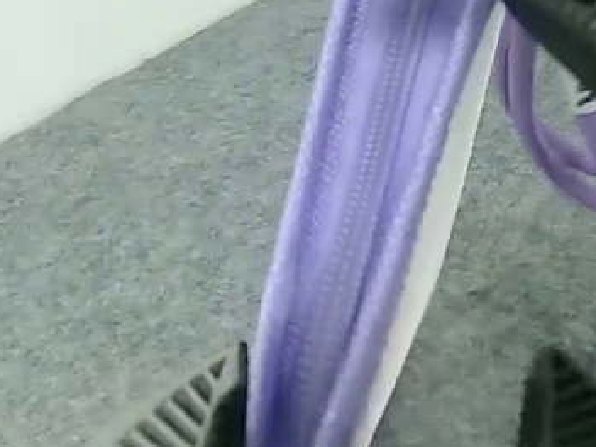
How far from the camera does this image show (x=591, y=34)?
0.095m

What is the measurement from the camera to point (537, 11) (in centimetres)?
10.1

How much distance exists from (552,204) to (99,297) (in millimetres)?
234

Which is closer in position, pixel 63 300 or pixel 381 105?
pixel 381 105

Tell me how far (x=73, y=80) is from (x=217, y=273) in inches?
8.06

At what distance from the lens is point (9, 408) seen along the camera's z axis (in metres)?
0.330

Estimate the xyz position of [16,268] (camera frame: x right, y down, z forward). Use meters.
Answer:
(-0.145, 0.023, 0.398)

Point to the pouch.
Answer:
(349,342)

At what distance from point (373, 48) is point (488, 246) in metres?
0.263

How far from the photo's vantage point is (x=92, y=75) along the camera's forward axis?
1.699ft

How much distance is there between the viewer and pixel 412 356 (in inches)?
13.02

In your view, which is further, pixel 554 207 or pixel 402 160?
pixel 554 207

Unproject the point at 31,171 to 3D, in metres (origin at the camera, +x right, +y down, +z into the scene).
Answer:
(-0.158, -0.031, 0.459)

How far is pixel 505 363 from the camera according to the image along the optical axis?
323mm

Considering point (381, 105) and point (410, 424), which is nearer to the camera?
point (381, 105)

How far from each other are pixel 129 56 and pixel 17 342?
0.801ft

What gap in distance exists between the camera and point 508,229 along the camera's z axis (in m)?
0.384

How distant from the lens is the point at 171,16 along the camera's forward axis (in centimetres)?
54.4
